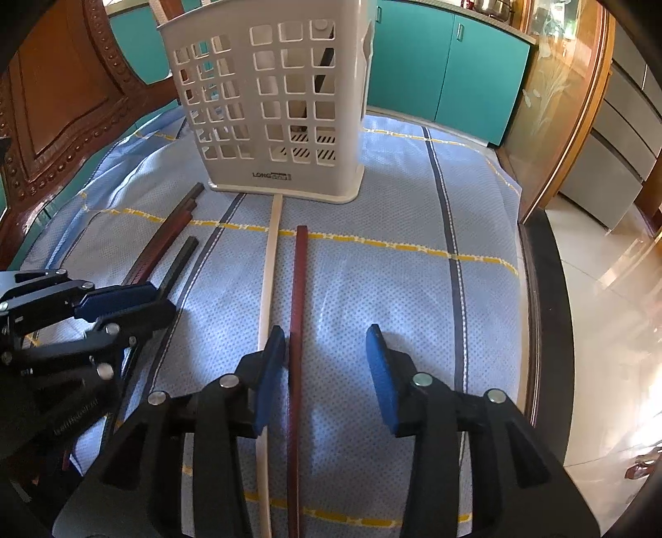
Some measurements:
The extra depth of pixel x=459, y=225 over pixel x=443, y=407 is 10.5 centimeters.
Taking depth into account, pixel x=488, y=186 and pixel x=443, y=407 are 21.4 centimeters apart.
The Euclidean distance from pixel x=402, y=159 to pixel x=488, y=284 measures 14.0 centimeters.
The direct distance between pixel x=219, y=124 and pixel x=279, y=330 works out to 14.6 centimeters.
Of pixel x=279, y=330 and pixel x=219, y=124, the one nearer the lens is pixel x=279, y=330.
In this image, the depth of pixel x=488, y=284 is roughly 13.9 centimeters.
